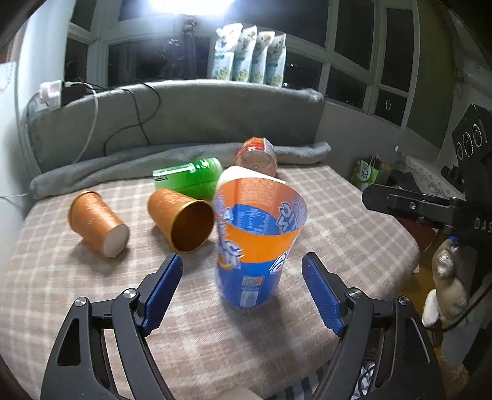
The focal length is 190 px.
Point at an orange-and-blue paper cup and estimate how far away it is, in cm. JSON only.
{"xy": [255, 242], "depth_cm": 12.0}
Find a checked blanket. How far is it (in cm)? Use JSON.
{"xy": [353, 222], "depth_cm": 31.7}
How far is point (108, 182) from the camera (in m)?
0.339
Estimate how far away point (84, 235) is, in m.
0.182
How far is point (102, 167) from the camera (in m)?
0.328
